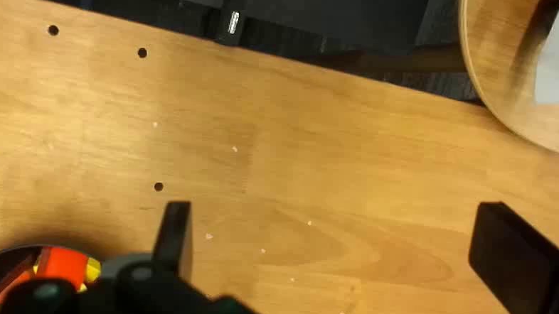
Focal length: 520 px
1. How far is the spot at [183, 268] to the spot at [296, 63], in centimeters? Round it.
41
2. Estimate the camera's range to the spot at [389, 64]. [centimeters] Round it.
68
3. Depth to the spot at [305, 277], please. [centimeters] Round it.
59
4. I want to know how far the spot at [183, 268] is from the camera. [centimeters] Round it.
13
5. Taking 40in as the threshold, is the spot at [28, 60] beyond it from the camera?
no
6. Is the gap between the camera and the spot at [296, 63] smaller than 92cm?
yes
